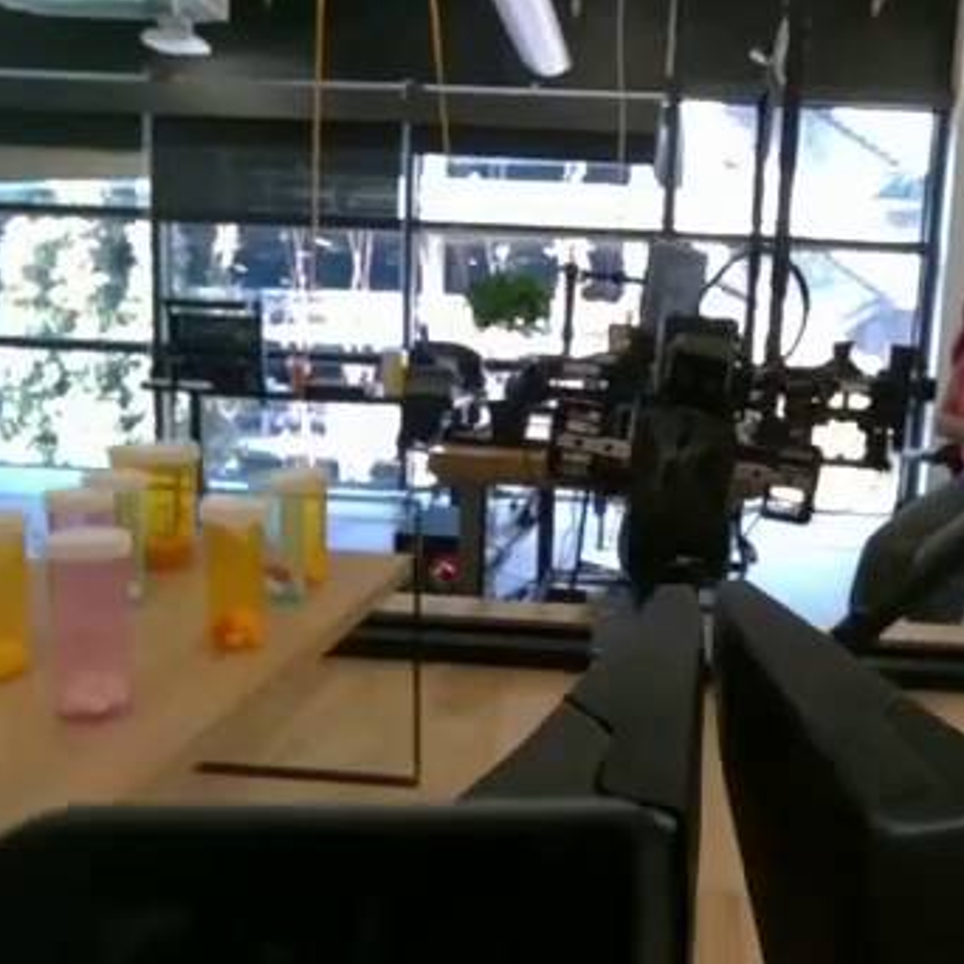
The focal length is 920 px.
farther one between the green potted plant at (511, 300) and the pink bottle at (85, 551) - the green potted plant
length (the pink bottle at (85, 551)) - 7 cm
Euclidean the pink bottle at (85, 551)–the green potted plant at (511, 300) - 209 cm
